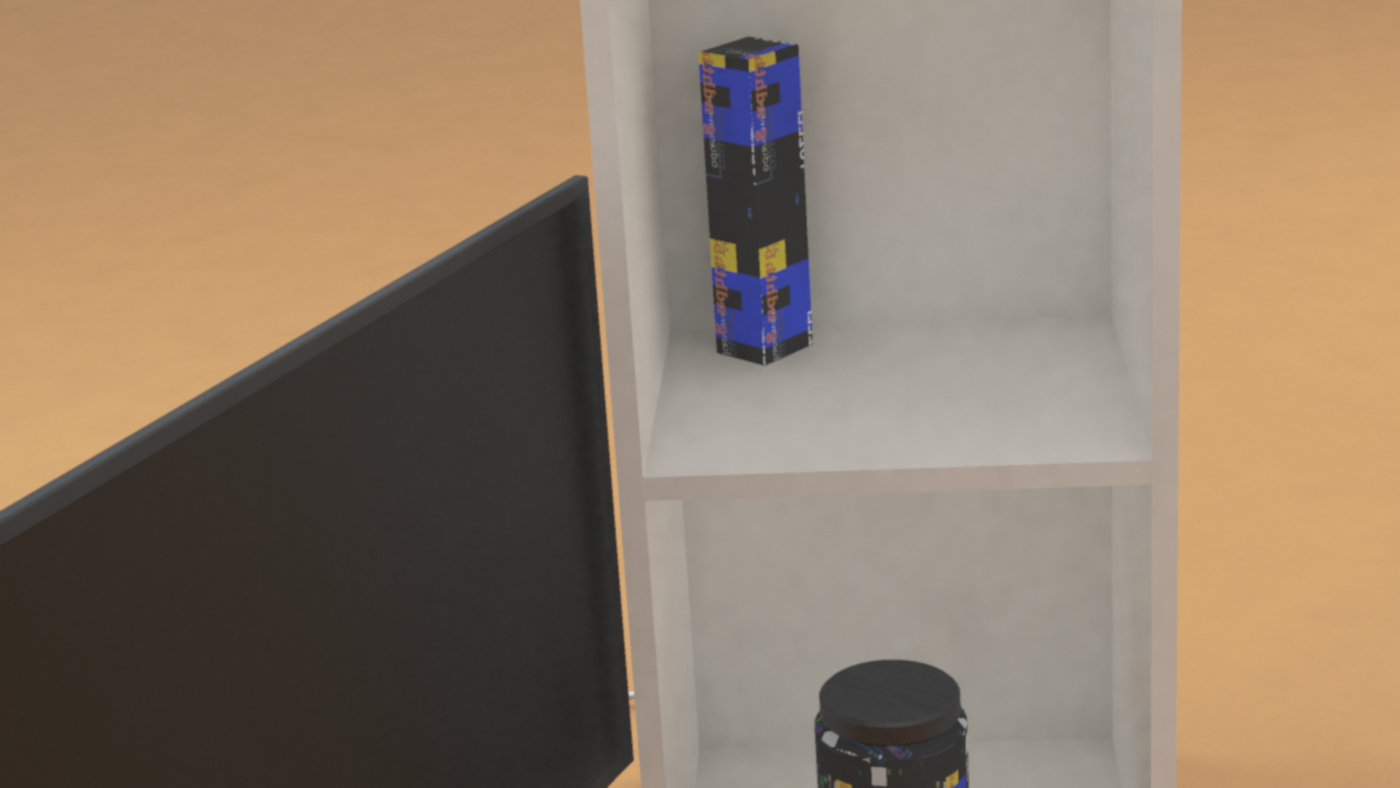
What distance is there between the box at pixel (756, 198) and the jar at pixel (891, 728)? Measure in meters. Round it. 0.3 m
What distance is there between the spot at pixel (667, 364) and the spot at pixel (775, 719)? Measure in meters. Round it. 0.3 m
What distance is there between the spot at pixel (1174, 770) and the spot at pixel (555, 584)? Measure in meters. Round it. 0.4 m
